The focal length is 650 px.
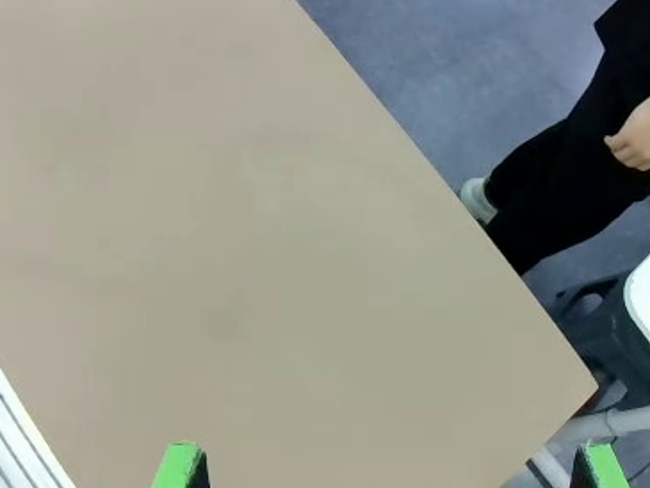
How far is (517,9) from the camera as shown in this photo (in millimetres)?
2221

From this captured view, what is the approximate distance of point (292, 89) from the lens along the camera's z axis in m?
0.862

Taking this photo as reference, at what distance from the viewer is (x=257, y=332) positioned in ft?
2.443

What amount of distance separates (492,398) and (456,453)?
8.5 centimetres

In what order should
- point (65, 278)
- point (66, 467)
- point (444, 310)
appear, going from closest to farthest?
point (66, 467) → point (65, 278) → point (444, 310)

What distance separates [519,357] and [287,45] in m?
0.530

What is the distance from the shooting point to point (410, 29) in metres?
2.079

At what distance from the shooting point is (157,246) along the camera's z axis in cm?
75.7

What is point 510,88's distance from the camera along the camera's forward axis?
2.076 m

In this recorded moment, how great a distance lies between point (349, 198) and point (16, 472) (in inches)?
22.68

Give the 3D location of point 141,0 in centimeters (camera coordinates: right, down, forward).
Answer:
(-26.8, -35.3, 86.9)

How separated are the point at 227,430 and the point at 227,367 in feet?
0.234

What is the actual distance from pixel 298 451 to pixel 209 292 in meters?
0.211

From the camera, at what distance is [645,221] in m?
2.009

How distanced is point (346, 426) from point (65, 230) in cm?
41.0

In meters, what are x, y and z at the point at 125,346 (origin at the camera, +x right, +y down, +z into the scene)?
(-0.230, 0.114, 0.711)

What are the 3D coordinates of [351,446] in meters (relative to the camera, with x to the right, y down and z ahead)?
(0.029, 0.232, 0.720)

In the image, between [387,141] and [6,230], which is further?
[387,141]

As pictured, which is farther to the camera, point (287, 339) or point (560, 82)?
point (560, 82)

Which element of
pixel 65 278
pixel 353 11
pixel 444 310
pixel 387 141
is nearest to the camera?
pixel 65 278

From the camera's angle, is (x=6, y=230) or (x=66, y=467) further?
(x=6, y=230)

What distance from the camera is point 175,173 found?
0.792 m

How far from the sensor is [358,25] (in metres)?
2.044
